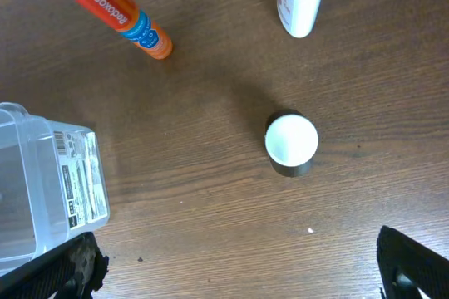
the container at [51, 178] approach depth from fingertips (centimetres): 12
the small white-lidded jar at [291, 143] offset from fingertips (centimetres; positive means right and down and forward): 4, -1, 7
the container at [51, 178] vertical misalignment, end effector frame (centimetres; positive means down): 4
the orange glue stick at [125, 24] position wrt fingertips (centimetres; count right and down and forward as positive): -8, -7, 16
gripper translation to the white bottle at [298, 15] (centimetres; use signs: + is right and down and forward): 6, -8, 17
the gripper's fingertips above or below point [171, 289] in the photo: above
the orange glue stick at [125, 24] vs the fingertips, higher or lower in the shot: higher
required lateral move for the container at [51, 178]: left
